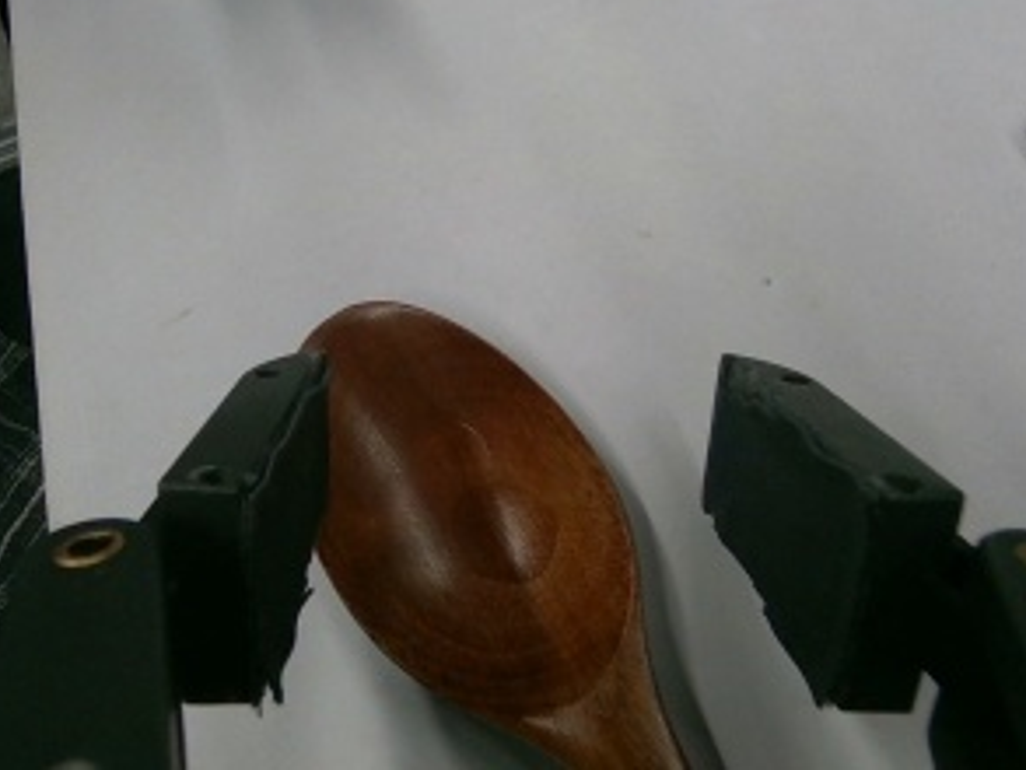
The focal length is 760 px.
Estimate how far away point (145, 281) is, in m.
0.151
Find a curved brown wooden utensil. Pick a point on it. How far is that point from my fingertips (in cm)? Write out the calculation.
Where the fingertips would meet: pixel (504, 394), depth ≈ 11.2 cm
Curved brown wooden utensil: pixel (477, 551), depth ≈ 10.1 cm
Ahead = object depth - fingertip depth = 10.1 - 11.2 = -1.1 cm
Right of the fingertips ≈ -0.4 cm
Down from the fingertips ≈ 2.0 cm
Total distance = √(ahead² + right² + down²) = √((-1.1)² + (-0.4)² + 2.0²) = 2.3 cm
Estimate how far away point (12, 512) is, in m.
0.192
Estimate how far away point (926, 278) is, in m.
0.119
